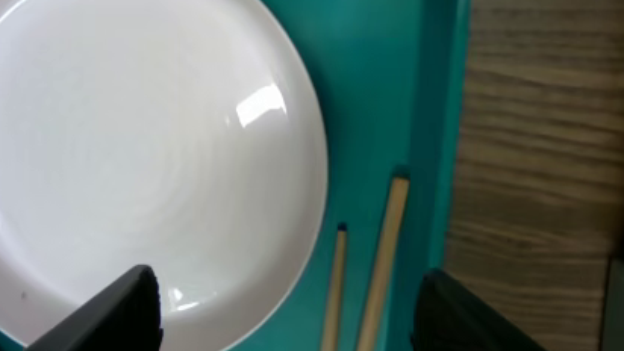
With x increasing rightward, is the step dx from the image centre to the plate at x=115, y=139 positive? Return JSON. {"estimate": "no"}
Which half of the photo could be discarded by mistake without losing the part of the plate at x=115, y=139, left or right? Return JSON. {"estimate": "right"}
